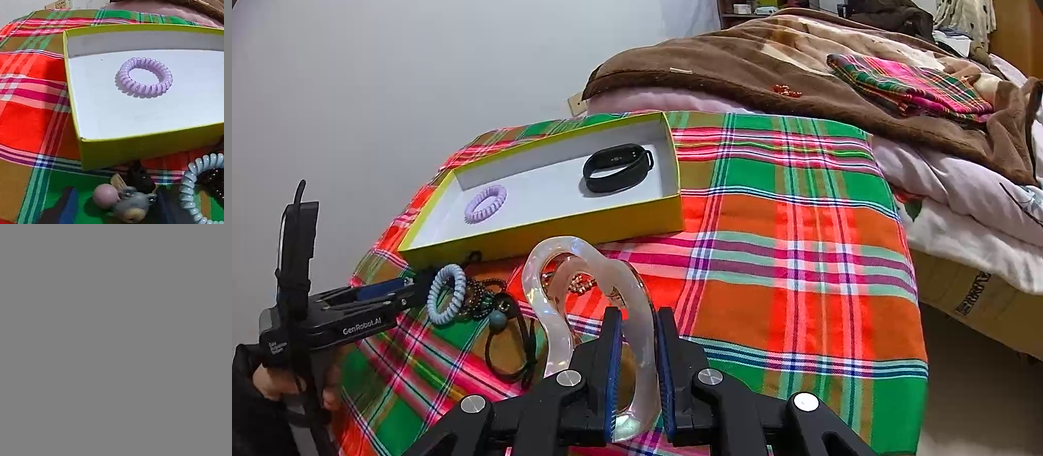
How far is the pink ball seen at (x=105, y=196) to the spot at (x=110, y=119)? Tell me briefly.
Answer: About 2.7 inches apart.
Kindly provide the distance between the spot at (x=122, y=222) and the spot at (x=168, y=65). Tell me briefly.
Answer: Straight line: 6.7 inches.
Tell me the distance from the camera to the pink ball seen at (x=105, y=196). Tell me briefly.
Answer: Around 4.2 inches.
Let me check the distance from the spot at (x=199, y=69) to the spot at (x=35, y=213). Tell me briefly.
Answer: ~8.5 inches
